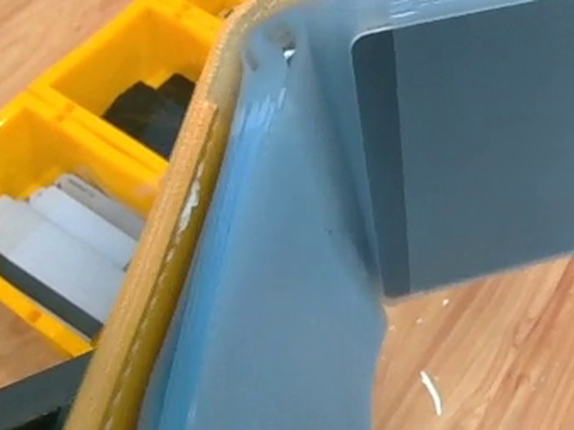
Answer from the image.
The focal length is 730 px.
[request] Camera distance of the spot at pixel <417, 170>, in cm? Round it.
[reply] The camera is 14 centimeters from the spot at pixel <417, 170>.
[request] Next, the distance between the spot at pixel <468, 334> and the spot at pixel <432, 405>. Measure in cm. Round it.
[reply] I get 6 centimeters.
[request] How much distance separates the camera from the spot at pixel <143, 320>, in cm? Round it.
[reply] The depth is 8 centimeters.
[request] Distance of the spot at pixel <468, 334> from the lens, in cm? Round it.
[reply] Estimated at 54 centimeters.
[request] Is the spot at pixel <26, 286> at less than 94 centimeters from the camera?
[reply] yes
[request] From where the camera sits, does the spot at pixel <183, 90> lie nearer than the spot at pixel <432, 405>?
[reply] no
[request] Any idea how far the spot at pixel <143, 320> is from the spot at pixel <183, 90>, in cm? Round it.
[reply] That's roughly 57 centimeters.
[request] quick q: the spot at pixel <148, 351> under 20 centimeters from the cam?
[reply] yes
